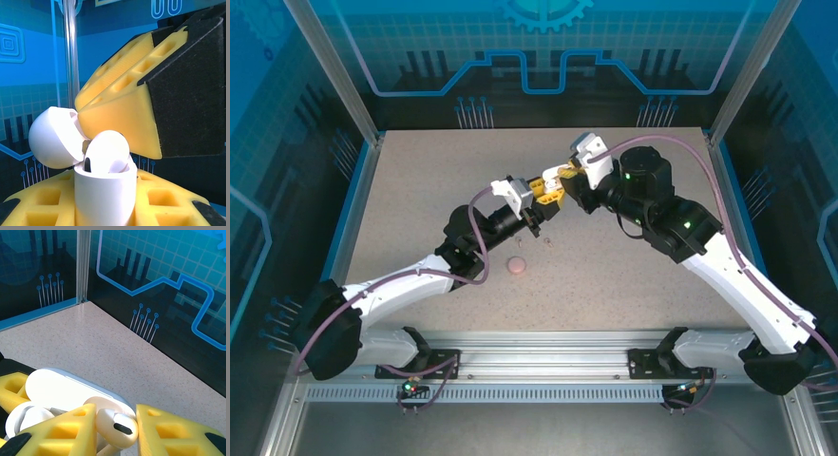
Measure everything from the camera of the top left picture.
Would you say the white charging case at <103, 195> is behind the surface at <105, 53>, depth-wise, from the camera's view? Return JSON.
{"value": false}
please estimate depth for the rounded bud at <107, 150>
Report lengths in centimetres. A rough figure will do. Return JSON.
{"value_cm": 6}
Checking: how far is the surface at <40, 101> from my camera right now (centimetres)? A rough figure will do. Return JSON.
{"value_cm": 69}
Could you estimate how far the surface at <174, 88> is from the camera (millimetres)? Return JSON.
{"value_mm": 69}
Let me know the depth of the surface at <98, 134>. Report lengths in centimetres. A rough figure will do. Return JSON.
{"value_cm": 6}
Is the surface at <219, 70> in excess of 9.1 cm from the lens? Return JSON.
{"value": false}
